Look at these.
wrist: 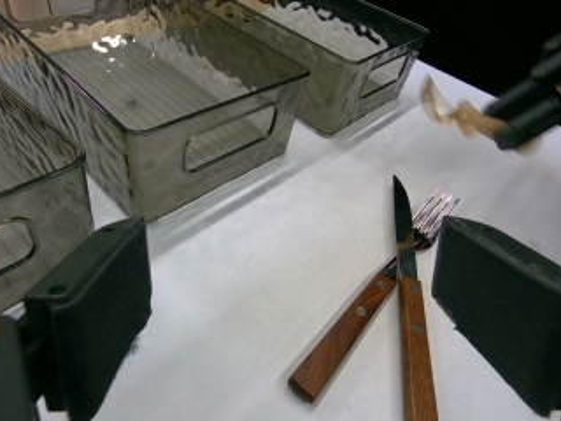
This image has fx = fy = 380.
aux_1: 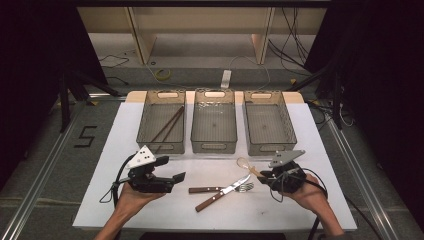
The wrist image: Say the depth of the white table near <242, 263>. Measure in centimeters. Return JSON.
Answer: {"value_cm": 24.6}
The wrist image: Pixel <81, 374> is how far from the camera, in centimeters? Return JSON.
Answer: {"value_cm": 6.5}
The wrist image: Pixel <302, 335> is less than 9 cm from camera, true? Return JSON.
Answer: {"value": false}
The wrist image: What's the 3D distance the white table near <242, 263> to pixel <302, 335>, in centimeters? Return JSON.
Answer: {"value_cm": 5.9}
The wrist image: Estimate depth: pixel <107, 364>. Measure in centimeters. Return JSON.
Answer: {"value_cm": 7.4}
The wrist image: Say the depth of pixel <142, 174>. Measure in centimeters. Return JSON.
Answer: {"value_cm": 21.9}
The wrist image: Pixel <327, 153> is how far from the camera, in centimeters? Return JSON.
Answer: {"value_cm": 35.0}
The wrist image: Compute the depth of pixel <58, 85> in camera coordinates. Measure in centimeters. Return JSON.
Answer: {"value_cm": 23.5}
